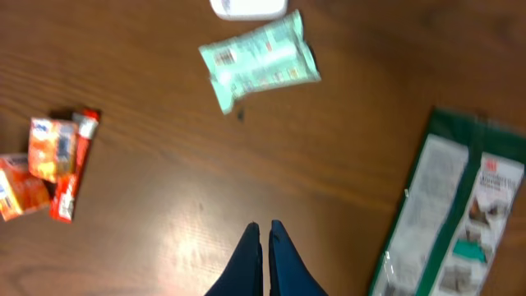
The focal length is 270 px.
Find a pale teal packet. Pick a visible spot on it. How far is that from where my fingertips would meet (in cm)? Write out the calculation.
Where the fingertips would meet: at (260, 244), depth ~ 9.5 cm
Pale teal packet: at (261, 61), depth ~ 34.8 cm
Ahead = object depth - fingertip depth = 34.8 - 9.5 = 25.3 cm
Right of the fingertips ~ 0.2 cm
Down from the fingertips ~ -14.6 cm
Total distance = sqrt(ahead**2 + right**2 + down**2) = sqrt(25.3**2 + 0.2**2 + (-14.6)**2) = 29.2 cm
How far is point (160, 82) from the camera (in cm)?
35.3
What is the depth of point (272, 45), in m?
0.346
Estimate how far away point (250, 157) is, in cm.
35.6
